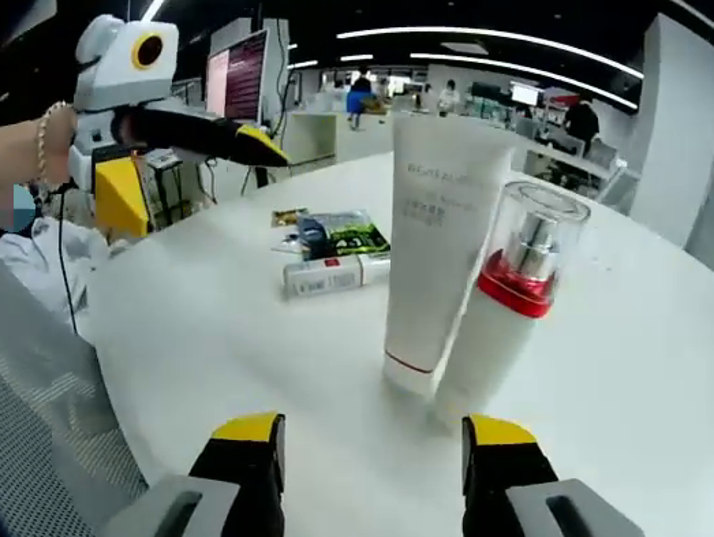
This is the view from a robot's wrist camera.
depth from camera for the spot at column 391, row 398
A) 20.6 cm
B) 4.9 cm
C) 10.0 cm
A)
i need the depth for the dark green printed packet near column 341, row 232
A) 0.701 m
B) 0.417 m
B)
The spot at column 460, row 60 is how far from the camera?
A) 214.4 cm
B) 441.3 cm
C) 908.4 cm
B)
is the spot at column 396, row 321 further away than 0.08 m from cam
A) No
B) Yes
B)
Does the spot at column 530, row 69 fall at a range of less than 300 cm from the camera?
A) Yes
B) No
B)
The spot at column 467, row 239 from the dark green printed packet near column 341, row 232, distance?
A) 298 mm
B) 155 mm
A)
